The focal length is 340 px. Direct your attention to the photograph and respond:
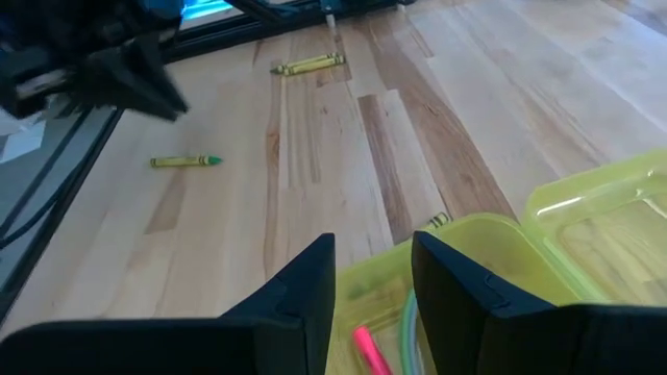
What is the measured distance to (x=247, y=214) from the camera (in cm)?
28.8

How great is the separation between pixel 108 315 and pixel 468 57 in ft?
1.372

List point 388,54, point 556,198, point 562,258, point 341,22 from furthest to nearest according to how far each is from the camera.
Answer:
point 341,22 > point 388,54 > point 556,198 > point 562,258

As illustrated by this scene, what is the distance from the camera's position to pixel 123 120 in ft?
1.440

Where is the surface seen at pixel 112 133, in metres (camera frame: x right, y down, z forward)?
(-0.288, -0.068, 0.423)

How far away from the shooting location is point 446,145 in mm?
295

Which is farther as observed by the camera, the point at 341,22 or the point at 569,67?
the point at 341,22

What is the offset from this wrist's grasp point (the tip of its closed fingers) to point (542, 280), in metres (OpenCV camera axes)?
(0.104, 0.034, 0.081)

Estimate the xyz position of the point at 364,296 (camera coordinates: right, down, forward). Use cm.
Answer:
(1.6, 7.0, 21.8)

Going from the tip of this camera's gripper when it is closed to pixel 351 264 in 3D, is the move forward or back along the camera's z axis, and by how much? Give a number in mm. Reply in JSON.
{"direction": "forward", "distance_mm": 127}

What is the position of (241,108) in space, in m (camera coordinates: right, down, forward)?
(-0.118, -0.095, 0.403)

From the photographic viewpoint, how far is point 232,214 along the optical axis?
29.1 cm

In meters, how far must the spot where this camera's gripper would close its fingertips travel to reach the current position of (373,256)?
0.124

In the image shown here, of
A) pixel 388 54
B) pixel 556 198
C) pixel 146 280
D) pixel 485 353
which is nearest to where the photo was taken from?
pixel 485 353

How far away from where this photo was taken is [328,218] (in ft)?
0.878

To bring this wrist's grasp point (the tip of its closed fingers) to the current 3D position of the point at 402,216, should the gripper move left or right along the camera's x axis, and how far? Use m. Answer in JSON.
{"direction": "right", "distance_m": 0.037}

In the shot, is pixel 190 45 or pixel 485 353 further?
pixel 190 45

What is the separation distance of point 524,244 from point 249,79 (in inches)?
14.99

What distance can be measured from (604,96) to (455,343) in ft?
1.079

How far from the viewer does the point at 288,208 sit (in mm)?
282

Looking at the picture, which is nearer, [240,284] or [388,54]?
[240,284]

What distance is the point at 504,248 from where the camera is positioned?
0.692ft

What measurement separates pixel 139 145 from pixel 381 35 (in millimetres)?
336

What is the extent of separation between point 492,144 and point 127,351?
0.974 ft

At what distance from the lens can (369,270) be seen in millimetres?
228

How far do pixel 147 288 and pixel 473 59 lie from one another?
1.270 ft

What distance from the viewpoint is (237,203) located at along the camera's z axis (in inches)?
11.73
